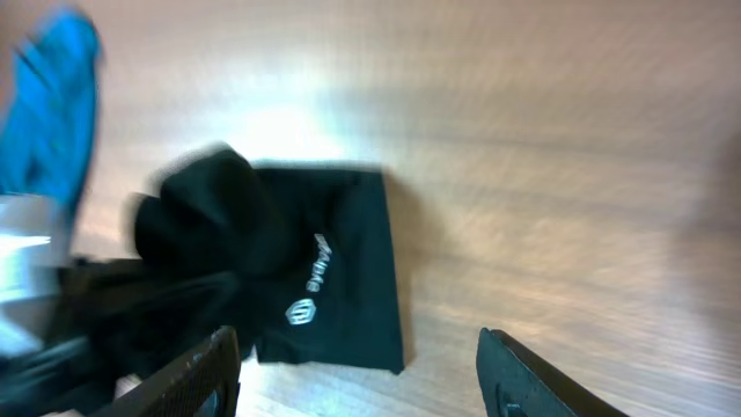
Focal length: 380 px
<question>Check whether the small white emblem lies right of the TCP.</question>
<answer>no</answer>
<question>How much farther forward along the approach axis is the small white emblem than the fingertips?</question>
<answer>20.0 centimeters</answer>
